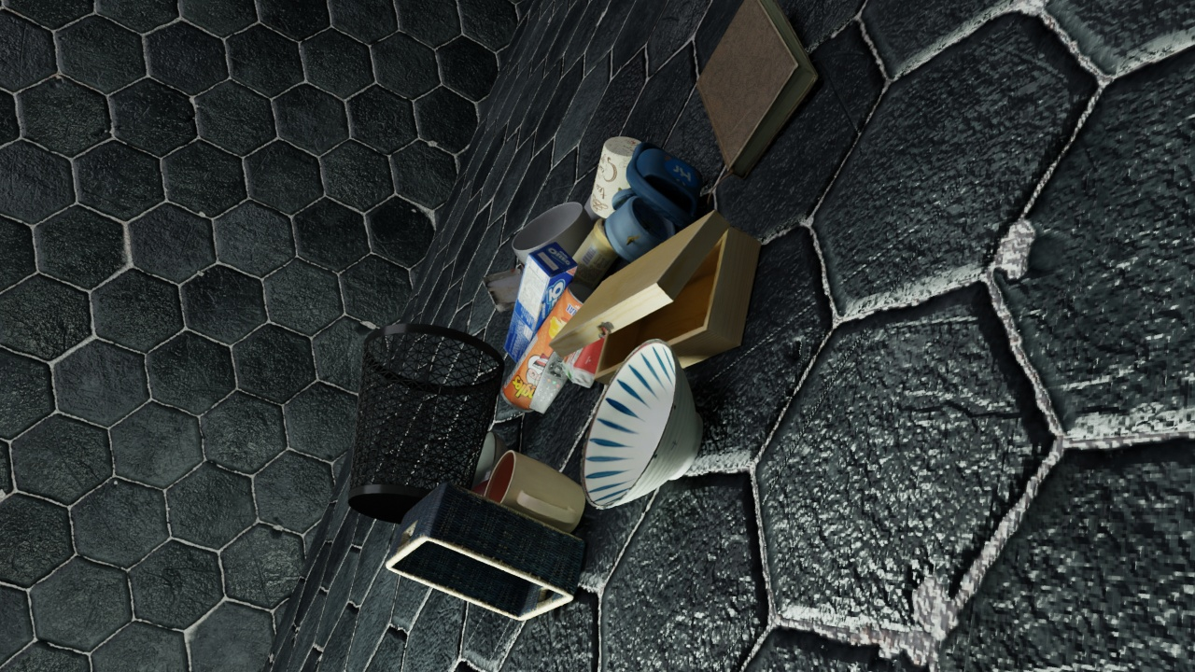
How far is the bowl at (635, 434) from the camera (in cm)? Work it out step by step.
Edges: (642, 344), (642, 496)
Real size across the view: about 15.2 cm
Size in pixels = 496 - 344 = 152 px
Focal length: about 860 px
Depth = focal length * real size / size in pixels = 860 * 15.2 / 152 = 86.0 cm
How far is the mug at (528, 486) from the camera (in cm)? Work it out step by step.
Edges: (492, 470), (583, 510)
Real size across the view: about 11.8 cm
Size in pixels = sqrt((583 - 492)^2 + (510 - 470)^2) = 99 px
Depth = focal length * real size / size in pixels = 860 * 11.8 / 99 = 102.5 cm
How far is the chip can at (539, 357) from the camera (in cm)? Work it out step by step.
Edges: (590, 289), (517, 408)
Real size across the view: about 20.7 cm
Size in pixels = sqrt((590 - 517)^2 + (408 - 289)^2) = 140 px
Depth = focal length * real size / size in pixels = 860 * 20.7 / 140 = 127.2 cm
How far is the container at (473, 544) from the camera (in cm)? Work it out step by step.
Edges: (401, 520), (576, 588)
Real size across the view: about 21.4 cm
Size in pixels = sqrt((576 - 401)^2 + (588 - 520)^2) = 188 px
Depth = focal length * real size / size in pixels = 860 * 21.4 / 188 = 97.9 cm
